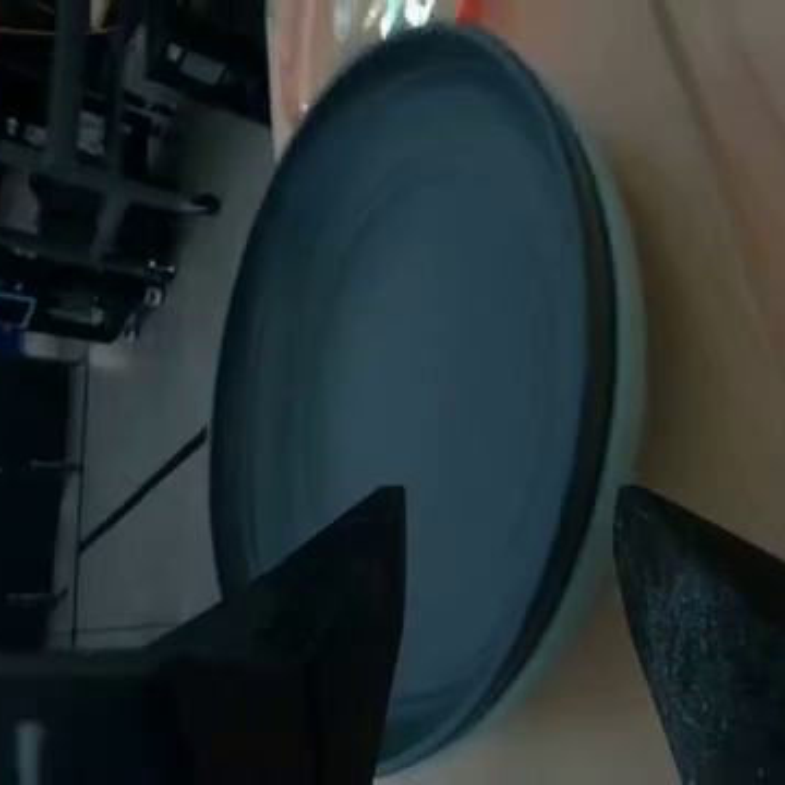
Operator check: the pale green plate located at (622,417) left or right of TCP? right
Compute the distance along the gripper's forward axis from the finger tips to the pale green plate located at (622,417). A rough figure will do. approximately 2 cm
